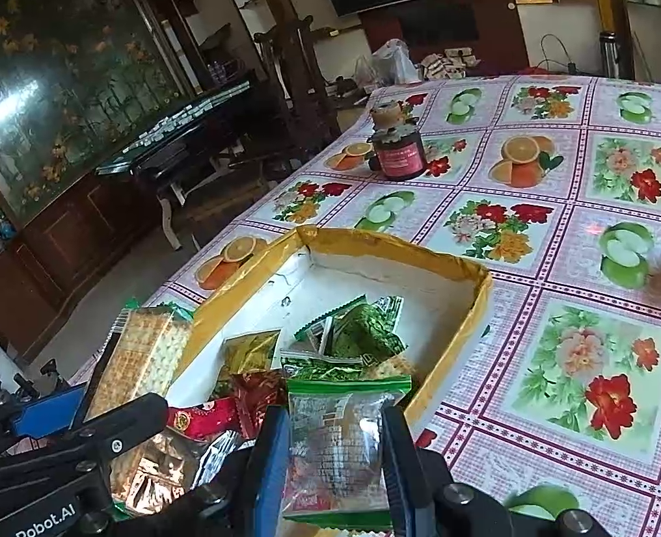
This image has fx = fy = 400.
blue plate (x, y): Not in the image.
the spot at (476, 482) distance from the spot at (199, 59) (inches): 143.4
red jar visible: Yes.
